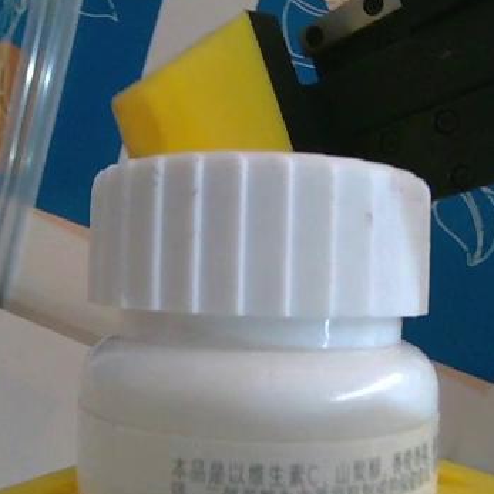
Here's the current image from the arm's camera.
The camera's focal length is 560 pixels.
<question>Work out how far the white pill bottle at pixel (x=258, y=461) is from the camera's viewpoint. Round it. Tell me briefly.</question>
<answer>The camera is separated from the white pill bottle at pixel (x=258, y=461) by 5 cm.</answer>
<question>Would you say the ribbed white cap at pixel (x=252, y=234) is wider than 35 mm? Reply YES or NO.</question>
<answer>NO</answer>
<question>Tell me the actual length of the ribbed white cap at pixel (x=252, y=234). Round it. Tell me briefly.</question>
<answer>Measured end to end, the ribbed white cap at pixel (x=252, y=234) is approximately 4 cm.</answer>
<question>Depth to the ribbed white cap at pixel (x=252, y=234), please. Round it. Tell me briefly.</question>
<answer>The distance between the lens and the ribbed white cap at pixel (x=252, y=234) is 5 cm.</answer>
